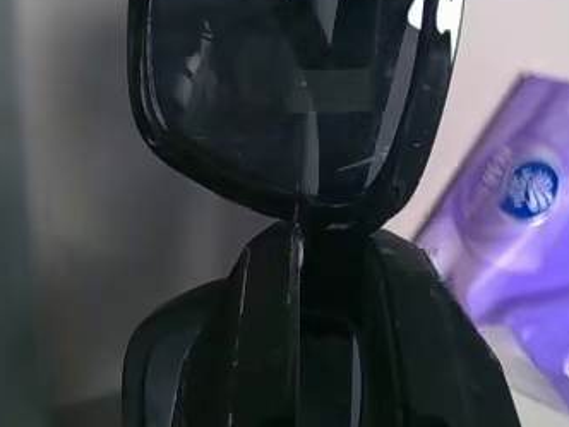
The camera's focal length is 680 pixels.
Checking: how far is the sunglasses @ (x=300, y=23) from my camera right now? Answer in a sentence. The range from the camera to the sunglasses @ (x=300, y=23) is 11.0 cm.
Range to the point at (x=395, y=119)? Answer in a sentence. The point at (x=395, y=119) has a depth from the camera of 11.2 cm.
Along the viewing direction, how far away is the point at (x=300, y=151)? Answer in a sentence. The point at (x=300, y=151) appears at a camera distance of 11.6 cm.
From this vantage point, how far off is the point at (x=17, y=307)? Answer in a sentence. The point at (x=17, y=307) is at a depth of 15.7 cm.
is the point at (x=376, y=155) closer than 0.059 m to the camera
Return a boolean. false
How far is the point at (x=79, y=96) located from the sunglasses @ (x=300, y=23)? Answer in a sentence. In the real scene, the point at (x=79, y=96) and the sunglasses @ (x=300, y=23) are separated by 8.7 cm, point to point.
